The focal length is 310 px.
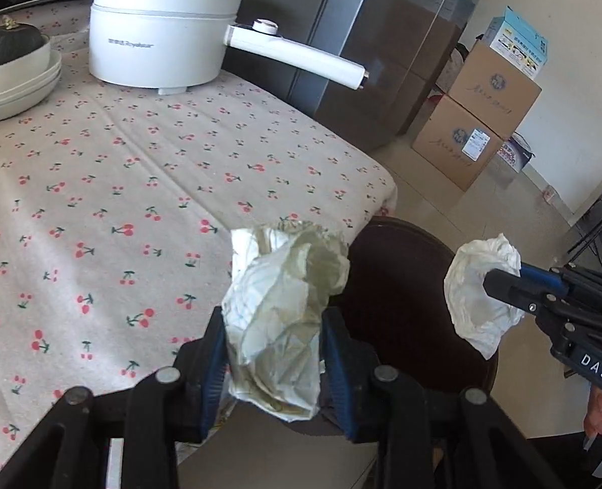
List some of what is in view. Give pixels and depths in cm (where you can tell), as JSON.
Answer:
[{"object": "dark brown trash bin", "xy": [409, 305], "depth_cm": 44.7}, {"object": "green squash", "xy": [9, 46]}, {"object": "white electric pot", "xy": [163, 33], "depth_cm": 28.2}, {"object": "cherry-print tablecloth", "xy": [87, 224], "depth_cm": 19.4}, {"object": "crumpled greenish-white paper wad", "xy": [283, 305], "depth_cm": 10.1}]

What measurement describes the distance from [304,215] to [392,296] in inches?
9.78

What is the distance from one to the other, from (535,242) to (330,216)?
5.184 ft

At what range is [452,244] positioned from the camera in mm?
928

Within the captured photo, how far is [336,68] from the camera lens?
381mm

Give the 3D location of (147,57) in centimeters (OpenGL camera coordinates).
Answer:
(-18.7, 23.4, -29.8)

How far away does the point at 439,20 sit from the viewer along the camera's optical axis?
25.80 inches

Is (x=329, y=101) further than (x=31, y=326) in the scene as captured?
Yes

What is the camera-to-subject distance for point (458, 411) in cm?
6.8

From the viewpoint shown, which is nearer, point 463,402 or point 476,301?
point 463,402

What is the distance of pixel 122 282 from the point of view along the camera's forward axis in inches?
6.98

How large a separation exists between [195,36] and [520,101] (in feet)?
4.02

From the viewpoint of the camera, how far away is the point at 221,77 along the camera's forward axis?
1.469 ft

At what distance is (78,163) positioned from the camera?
22.8 cm

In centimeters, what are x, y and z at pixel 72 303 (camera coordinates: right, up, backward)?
(-14.7, -3.9, -15.7)

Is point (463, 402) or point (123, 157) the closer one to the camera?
point (463, 402)

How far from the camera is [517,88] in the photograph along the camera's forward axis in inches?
35.02

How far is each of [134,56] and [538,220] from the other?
2136mm
